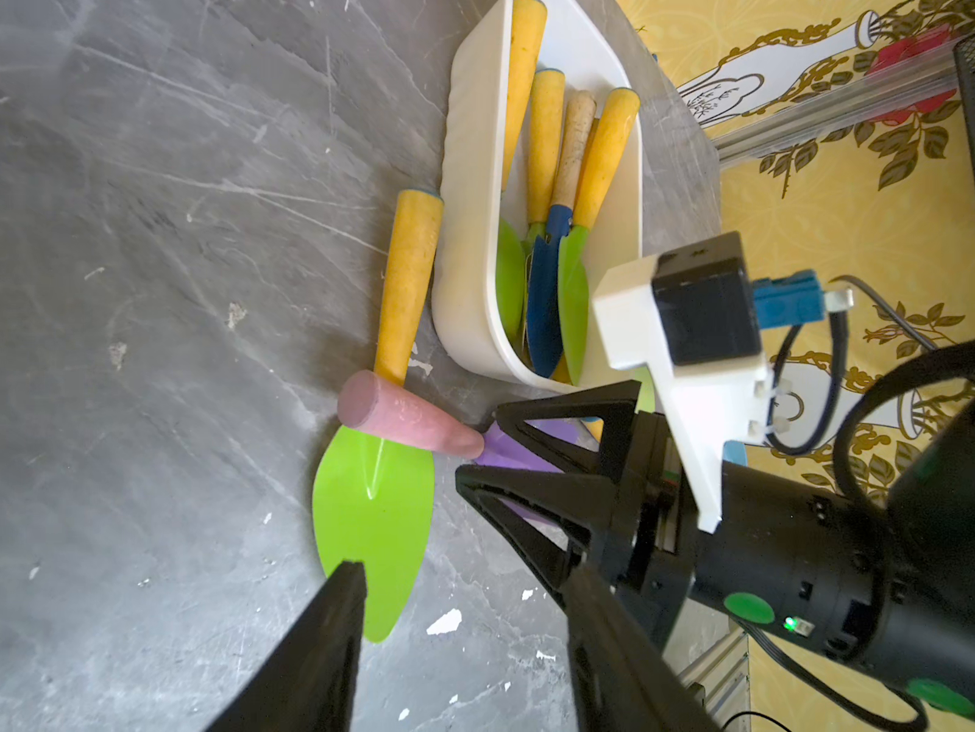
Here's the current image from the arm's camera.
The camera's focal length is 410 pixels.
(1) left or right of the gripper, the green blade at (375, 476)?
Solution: For the green blade at (375, 476), it's left.
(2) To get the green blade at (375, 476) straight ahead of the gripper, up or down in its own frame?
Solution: Move the gripper down.
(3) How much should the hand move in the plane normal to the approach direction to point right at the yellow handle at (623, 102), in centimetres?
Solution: Shift 12.4 centimetres right and 10.8 centimetres up.
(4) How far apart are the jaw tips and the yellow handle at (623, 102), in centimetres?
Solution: I'd put it at 32.7 centimetres.
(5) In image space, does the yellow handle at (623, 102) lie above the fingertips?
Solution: Yes.
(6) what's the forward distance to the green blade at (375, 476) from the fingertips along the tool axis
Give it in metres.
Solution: Close to 0.107 metres.
